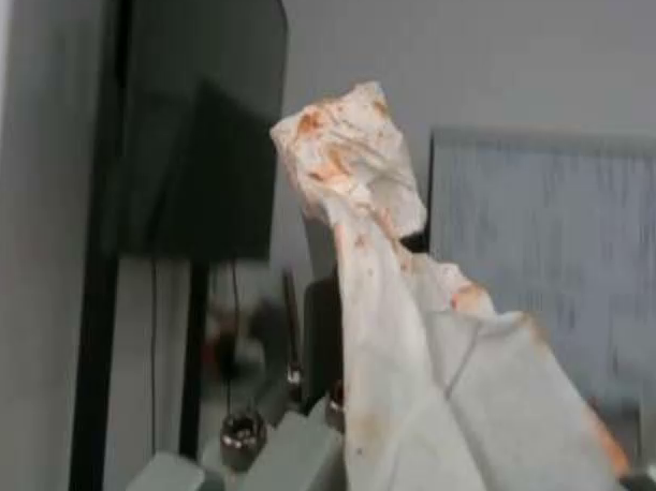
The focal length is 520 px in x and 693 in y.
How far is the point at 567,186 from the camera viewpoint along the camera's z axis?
261.9 centimetres

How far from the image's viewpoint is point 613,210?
2593 millimetres

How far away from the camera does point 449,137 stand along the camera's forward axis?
2686mm

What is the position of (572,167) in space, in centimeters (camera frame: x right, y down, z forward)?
(121.8, -28.7, 261.5)

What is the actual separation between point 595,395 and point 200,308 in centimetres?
210.3

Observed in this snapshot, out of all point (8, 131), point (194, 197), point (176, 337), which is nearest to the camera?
point (8, 131)

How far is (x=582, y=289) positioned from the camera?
8.587 feet

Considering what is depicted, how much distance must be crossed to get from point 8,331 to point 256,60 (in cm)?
64.7

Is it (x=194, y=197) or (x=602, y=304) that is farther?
(x=602, y=304)

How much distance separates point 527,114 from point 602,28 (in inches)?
18.55

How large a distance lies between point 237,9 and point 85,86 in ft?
0.970

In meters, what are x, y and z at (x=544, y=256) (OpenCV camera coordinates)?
(1.092, 0.046, 2.637)

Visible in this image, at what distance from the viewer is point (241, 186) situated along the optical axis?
116.5cm

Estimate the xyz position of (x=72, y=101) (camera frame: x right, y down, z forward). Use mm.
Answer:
(-422, -178, 868)

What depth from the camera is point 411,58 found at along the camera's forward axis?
2.732 metres

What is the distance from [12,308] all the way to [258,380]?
142.2 cm

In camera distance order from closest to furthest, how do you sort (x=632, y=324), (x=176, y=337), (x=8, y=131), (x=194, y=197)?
(x=8, y=131) → (x=194, y=197) → (x=176, y=337) → (x=632, y=324)

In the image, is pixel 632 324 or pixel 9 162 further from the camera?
pixel 632 324

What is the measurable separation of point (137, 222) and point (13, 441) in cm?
33.7

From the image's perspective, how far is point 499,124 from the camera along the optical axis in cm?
267.0

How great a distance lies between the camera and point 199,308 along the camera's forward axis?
53.87 inches

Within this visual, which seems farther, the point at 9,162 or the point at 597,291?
the point at 597,291

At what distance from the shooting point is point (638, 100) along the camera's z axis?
258.0 cm
